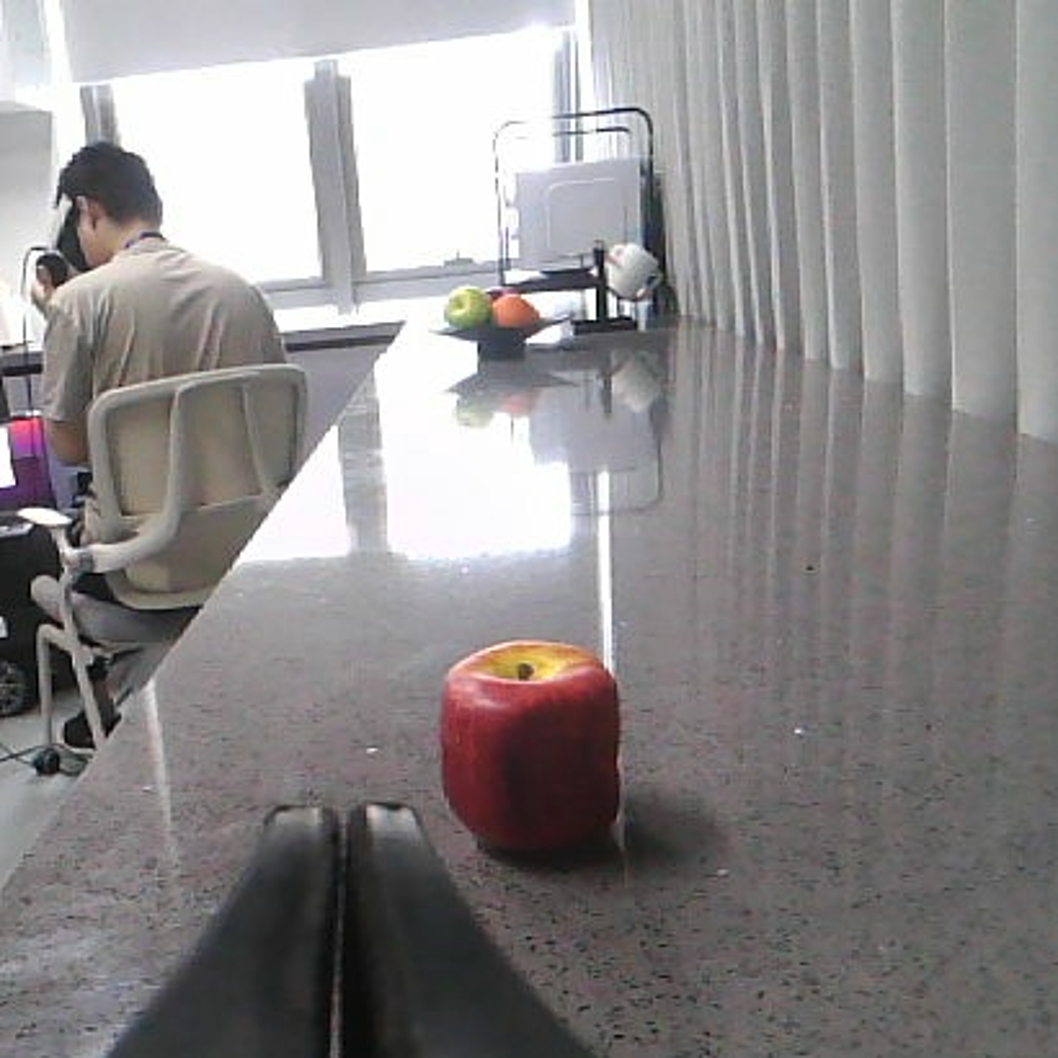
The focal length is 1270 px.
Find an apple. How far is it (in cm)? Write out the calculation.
Location: (532, 708)
Endpoints: (530, 641), (530, 850)
Apparent size = 850 - 641 = 209 px
Actual size ≈ 7.4 cm
Depth = focal length · actual size / apparent size = 1270 · 7.4 / 209 = 45.0 cm
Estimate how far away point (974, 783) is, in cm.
46.9
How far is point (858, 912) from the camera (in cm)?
39.0
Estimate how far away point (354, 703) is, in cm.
61.8
